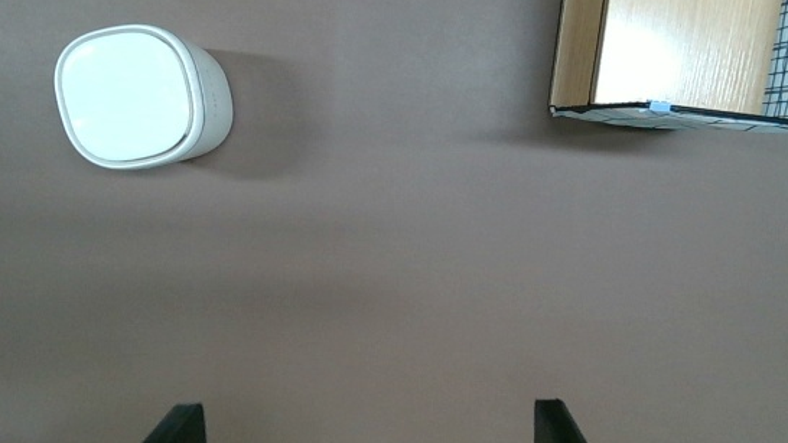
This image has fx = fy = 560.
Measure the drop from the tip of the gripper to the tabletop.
approx. 0.513 m
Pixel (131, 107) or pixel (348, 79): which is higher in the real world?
pixel (131, 107)
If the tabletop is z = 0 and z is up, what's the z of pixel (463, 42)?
approx. 0.000 m
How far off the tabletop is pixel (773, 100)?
approx. 0.153 m
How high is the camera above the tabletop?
approx. 0.657 m
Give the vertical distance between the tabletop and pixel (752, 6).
approx. 0.138 m
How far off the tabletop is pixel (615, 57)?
approx. 0.146 m
